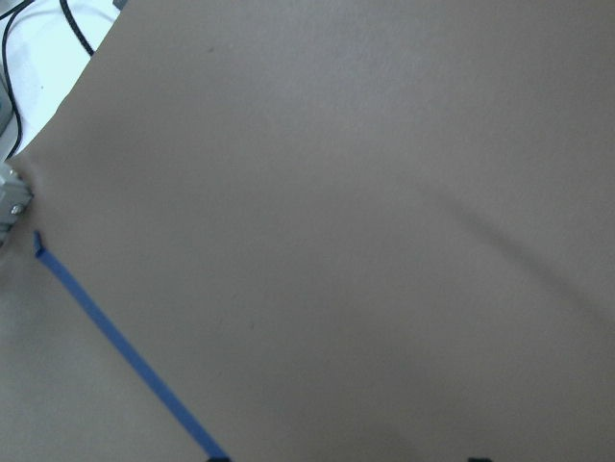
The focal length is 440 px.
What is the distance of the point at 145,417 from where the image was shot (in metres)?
0.287

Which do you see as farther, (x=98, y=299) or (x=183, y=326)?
(x=98, y=299)

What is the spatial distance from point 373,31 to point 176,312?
0.688 ft

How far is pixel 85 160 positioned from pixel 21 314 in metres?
0.122

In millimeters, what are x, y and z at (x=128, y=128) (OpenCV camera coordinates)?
(-125, -70, 308)

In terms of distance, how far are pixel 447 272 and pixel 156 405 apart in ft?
0.657

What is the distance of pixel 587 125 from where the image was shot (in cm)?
22.3

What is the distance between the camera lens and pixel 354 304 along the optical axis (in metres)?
0.246

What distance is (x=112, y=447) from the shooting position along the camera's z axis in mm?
294

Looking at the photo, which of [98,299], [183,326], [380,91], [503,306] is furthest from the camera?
[98,299]

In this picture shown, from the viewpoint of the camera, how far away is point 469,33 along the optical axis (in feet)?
0.796

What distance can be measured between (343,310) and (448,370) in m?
0.062

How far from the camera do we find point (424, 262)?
23.4 centimetres

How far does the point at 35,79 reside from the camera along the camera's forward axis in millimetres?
381

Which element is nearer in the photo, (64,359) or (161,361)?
(161,361)

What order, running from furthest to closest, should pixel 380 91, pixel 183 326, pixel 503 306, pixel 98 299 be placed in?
1. pixel 98 299
2. pixel 183 326
3. pixel 380 91
4. pixel 503 306

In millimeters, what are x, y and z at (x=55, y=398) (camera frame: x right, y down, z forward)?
(-178, 119, 311)

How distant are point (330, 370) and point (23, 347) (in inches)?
9.09

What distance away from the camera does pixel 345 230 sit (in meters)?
0.252

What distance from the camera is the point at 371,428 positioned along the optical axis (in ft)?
0.784

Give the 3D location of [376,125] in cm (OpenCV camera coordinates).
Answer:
(3.9, -5.9, 25.4)

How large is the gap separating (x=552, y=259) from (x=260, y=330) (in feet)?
0.528

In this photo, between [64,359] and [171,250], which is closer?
[171,250]
